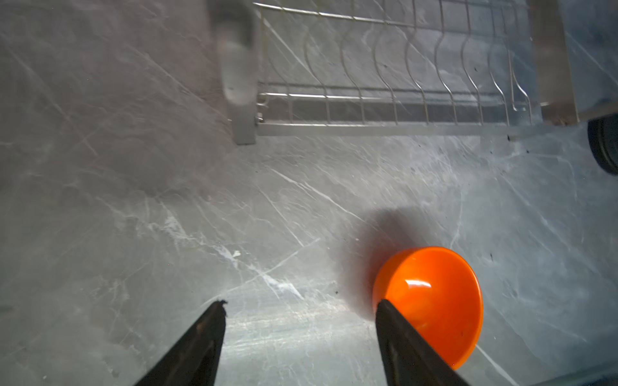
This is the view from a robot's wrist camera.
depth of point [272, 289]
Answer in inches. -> About 9.1 in.
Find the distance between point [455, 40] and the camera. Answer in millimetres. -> About 309 mm.
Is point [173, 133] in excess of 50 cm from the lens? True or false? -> False.
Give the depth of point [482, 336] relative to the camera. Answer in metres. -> About 0.284 m.
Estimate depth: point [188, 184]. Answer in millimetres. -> About 220 mm.
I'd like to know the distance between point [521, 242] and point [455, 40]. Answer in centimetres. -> About 28.6 cm.
